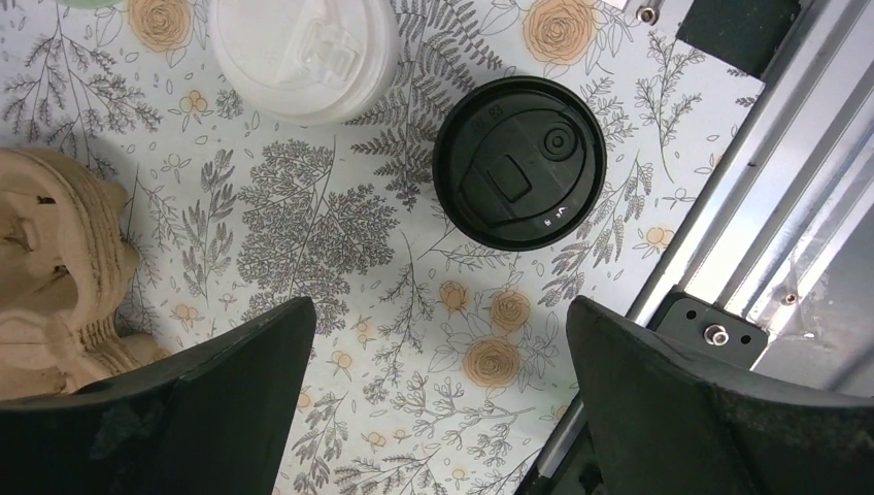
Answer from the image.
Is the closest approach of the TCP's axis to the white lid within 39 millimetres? nope
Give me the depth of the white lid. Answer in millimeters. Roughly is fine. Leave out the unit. 212
